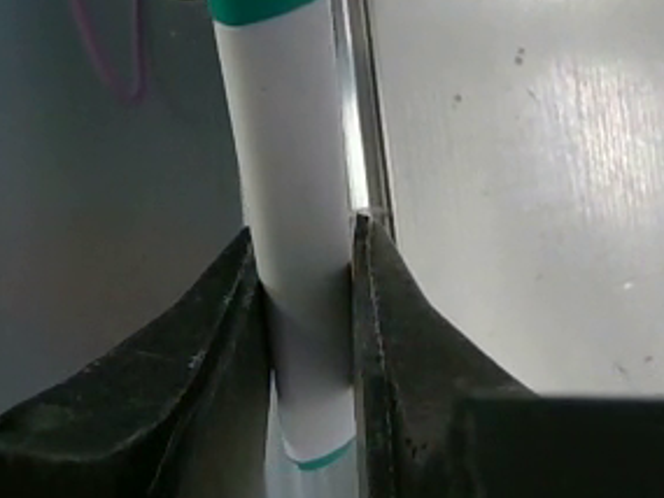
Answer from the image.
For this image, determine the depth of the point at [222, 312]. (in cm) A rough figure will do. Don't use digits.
ten centimetres
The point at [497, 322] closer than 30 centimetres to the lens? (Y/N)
N
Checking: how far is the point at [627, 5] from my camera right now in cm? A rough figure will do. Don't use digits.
forty-four centimetres
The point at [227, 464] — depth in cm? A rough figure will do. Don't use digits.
nine centimetres
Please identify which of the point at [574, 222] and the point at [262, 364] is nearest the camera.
the point at [262, 364]
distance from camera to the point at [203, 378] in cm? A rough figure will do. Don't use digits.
nine centimetres
